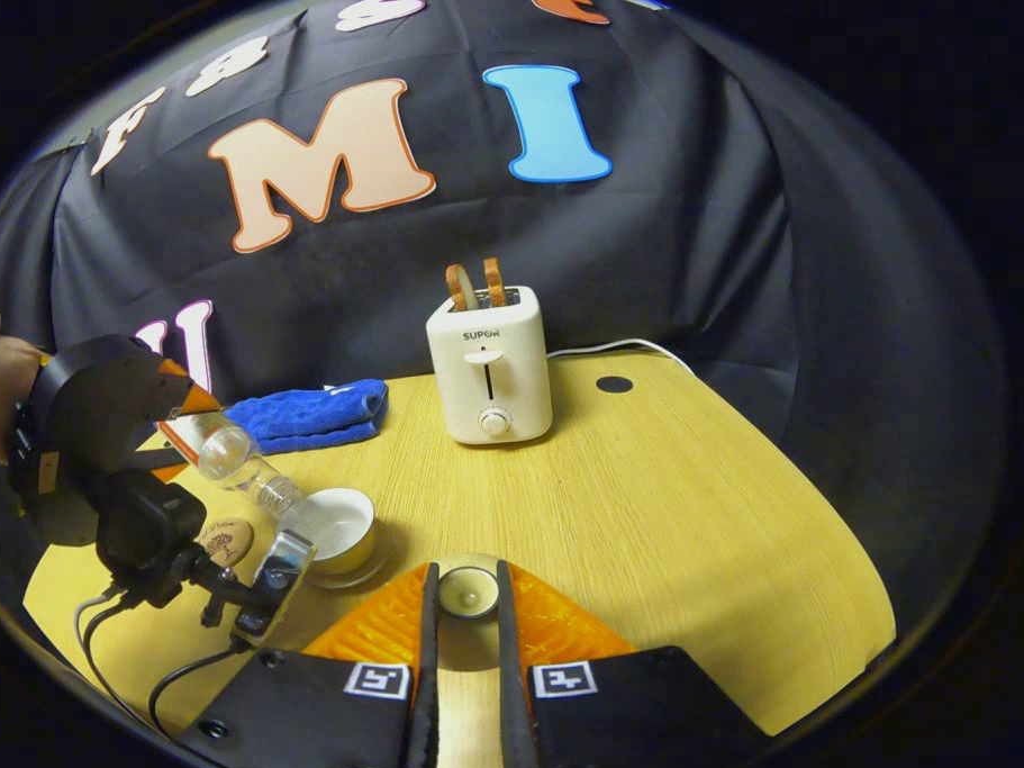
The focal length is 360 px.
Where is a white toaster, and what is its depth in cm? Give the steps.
Location: (486, 341)
Edges: (435, 375), (545, 358)
Size in pixels = sqrt((545 - 435)**2 + (375 - 358)**2) = 111 px
Actual size ~ 11.9 cm
Distance = focal length * actual size / size in pixels = 360 * 11.9 / 111 = 38.6 cm
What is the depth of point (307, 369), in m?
0.693
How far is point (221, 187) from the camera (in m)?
0.426
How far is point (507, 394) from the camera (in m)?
0.379
